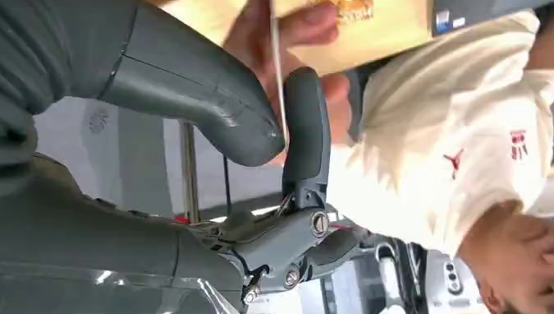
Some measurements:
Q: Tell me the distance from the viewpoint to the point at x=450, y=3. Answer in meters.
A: 0.426 m
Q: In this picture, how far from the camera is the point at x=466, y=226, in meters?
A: 0.605 m
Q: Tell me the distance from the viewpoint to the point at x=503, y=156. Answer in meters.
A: 0.628 m
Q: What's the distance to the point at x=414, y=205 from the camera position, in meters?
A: 0.623 m
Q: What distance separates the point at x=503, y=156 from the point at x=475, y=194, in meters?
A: 0.089 m
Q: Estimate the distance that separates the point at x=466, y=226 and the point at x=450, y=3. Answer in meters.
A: 0.374 m
